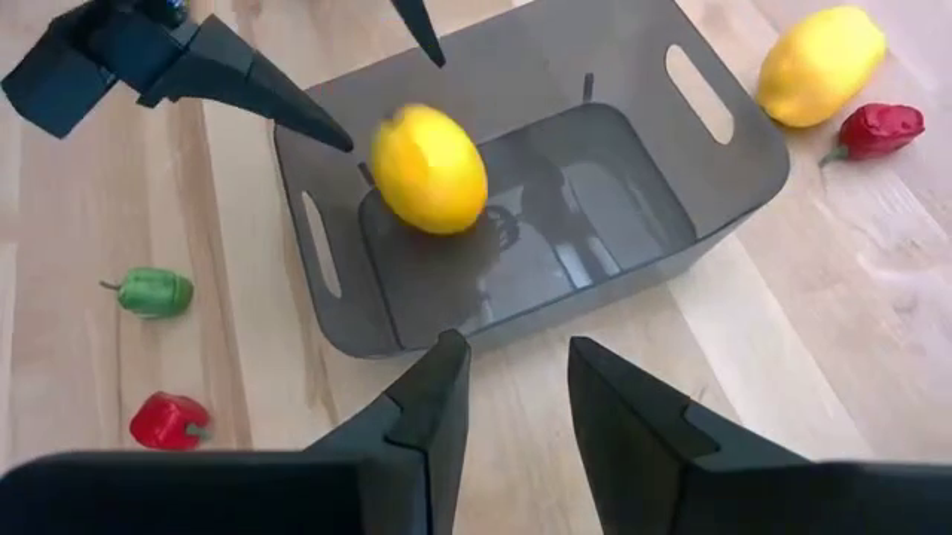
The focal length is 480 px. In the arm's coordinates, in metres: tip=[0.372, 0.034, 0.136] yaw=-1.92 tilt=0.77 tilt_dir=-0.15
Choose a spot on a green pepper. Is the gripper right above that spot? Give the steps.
Green pepper: pixel (153, 294)
Going straight down, the gripper lands at: (555, 414)
Gap right in the picture: about -0.222 m
Gap up in the picture: about 0.066 m
Picture right, in the arm's axes = (cos(yaw), sin(yaw)) = (cos(-1.92), sin(-1.92)) = (-0.342, -0.940)
Picture up, in the arm's axes = (-sin(yaw), cos(yaw)) = (0.940, -0.342)
Move = gap right * picture right + gap up * picture up = -0.222 * (-0.342, -0.940) + 0.066 * (0.940, -0.342) = (0.138, 0.186) m
Target = tip + move = (0.372, 0.034) + (0.138, 0.186) = (0.510, 0.220) m
Distance to move = sqrt(0.138^2 + 0.186^2) = 0.232 m
Lined up (within 0.02 m)? 0.232 >= 0.02, so no
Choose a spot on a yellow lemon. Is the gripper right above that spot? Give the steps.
Yellow lemon: pixel (824, 58)
Going straight down, the gripper lands at: (555, 414)
Gap right in the picture: about 0.146 m
Gap up in the picture: about 0.164 m
Picture right, in the arm's axes = (cos(yaw), sin(yaw)) = (cos(-1.92), sin(-1.92)) = (-0.342, -0.940)
Picture up, in the arm's axes = (-sin(yaw), cos(yaw)) = (0.940, -0.342)
Move = gap right * picture right + gap up * picture up = 0.146 * (-0.342, -0.940) + 0.164 * (0.940, -0.342) = (0.104, -0.193) m
Target = tip + move = (0.372, 0.034) + (0.104, -0.193) = (0.476, -0.159) m
Distance to move = sqrt(0.104^2 + (-0.193)^2) = 0.219 m
Lined up (within 0.02 m)? 0.219 >= 0.02, so no
